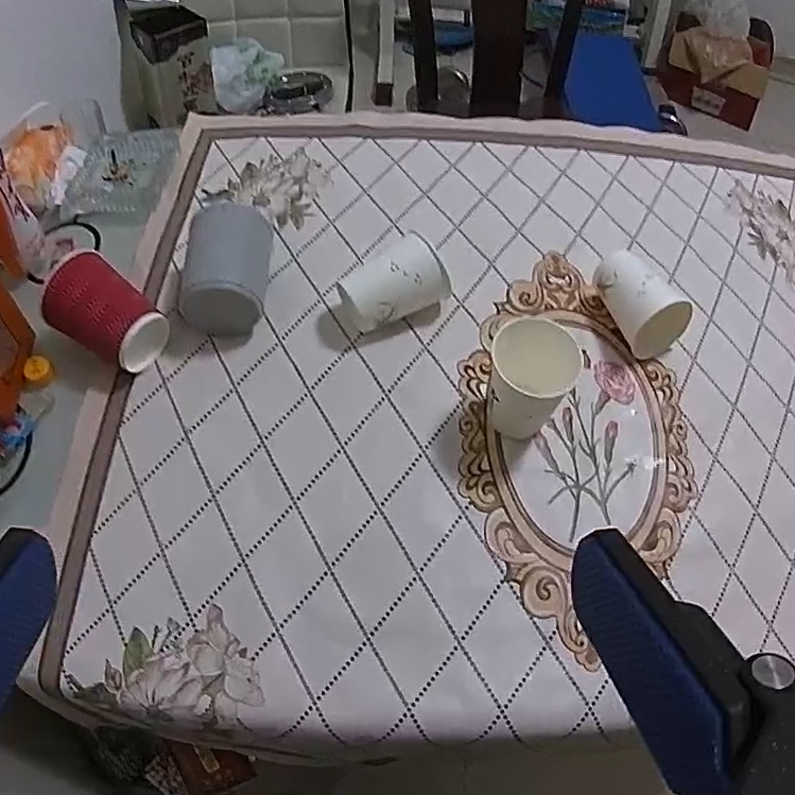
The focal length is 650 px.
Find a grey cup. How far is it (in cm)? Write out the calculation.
Pixel: (225, 274)
Opposite edges: (214, 333), (238, 202)
Size in the image = sqrt((238 - 214)**2 + (333 - 202)**2) = 133 px
Physical size ~ 12.7 cm
Depth = focal length * physical size / size in the image = 650 * 12.7 / 133 = 62.1 cm
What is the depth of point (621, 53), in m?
1.764
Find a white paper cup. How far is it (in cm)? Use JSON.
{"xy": [537, 356], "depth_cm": 49.0}
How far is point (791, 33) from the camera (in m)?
2.036
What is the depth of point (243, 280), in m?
0.584
